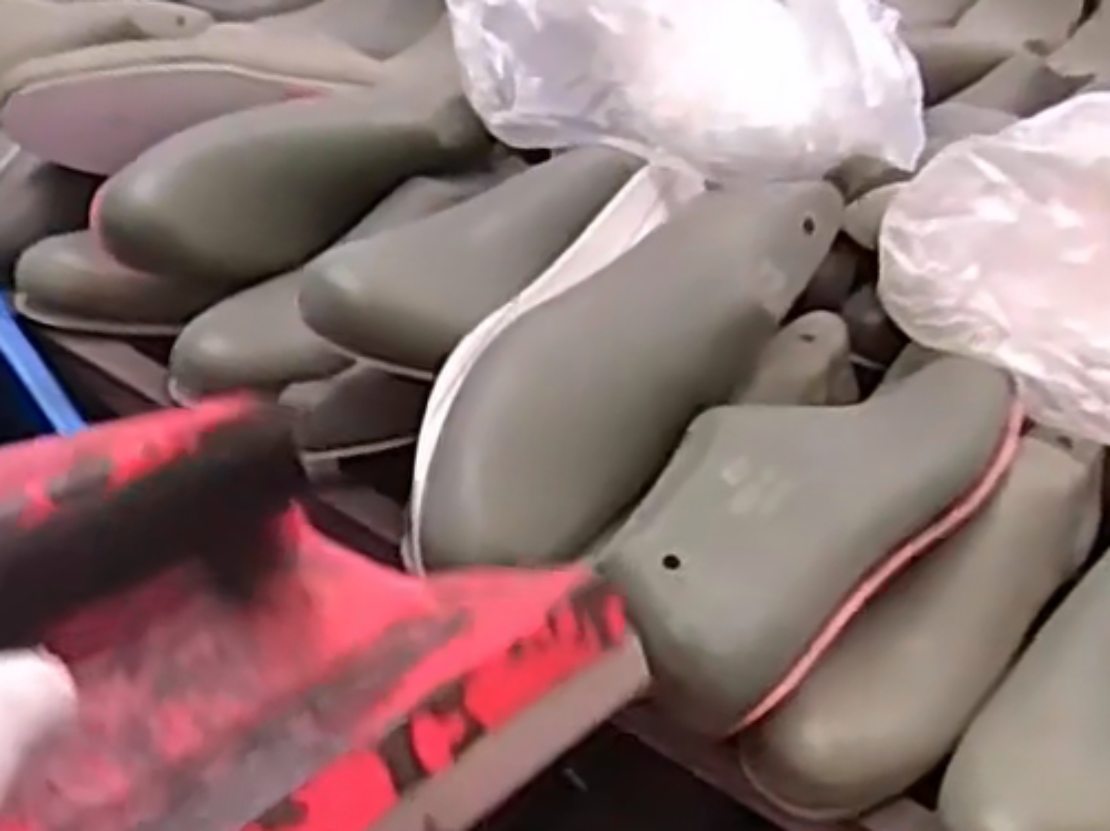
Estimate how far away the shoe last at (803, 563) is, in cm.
63.8
